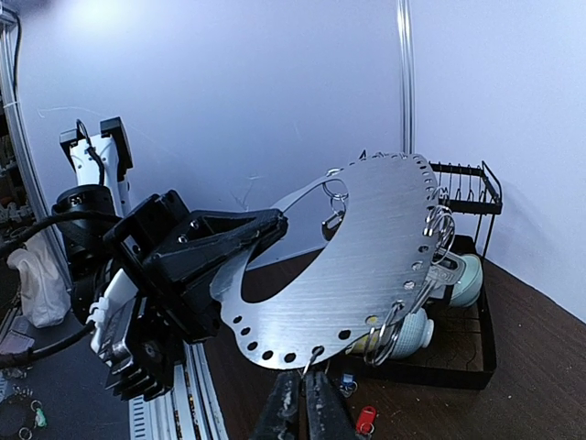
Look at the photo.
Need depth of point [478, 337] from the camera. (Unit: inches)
Its depth is about 18.7 inches.
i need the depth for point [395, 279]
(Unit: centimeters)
Depth: 10.4 centimeters.
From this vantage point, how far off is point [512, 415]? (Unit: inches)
About 13.0 inches.
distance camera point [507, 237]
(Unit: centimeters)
Somewhere near 63.5 centimeters.
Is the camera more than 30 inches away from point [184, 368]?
No
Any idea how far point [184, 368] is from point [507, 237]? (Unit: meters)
~0.763 meters
